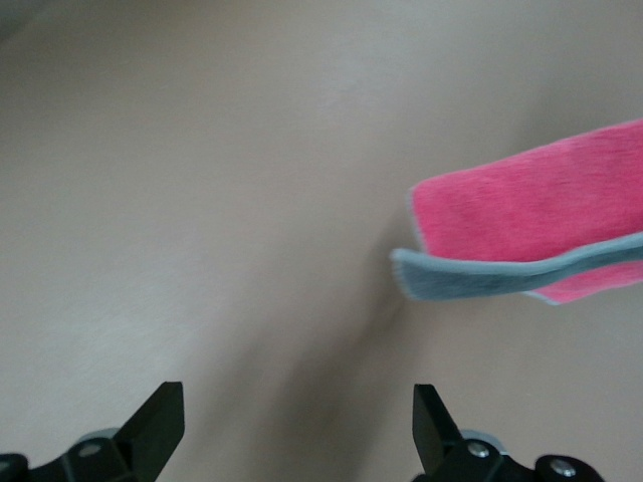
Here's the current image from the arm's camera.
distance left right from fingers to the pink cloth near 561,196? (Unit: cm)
Right: 11.2 centimetres.
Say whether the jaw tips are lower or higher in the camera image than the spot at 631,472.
Higher.
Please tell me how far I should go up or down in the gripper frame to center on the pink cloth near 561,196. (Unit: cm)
Up: 8.3 centimetres.
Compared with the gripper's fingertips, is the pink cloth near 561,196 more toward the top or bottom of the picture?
Top.
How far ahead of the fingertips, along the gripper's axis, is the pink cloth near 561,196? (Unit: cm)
1.0 centimetres.
